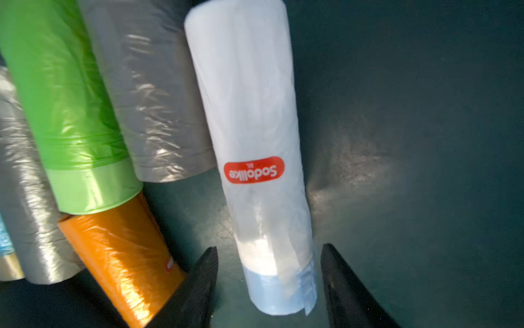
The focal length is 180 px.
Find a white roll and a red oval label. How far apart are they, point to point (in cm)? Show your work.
White roll: pixel (237, 32), depth ~ 6.5 cm
Red oval label: pixel (257, 171), depth ~ 7.7 cm
Gap in the image plane ~ 4.7 cm
Depth gap = 7.7 - 6.5 = 1.2 cm
Total distance = sqrt(gap in the image plane**2 + depth gap**2) = sqrt(4.7**2 + 1.2**2) = 4.9 cm
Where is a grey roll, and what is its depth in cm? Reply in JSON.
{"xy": [135, 30], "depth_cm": 7.3}
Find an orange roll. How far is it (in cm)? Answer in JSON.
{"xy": [115, 238], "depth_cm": 12.5}
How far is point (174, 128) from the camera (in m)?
0.085
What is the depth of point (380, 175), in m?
0.113
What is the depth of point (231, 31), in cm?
6.5
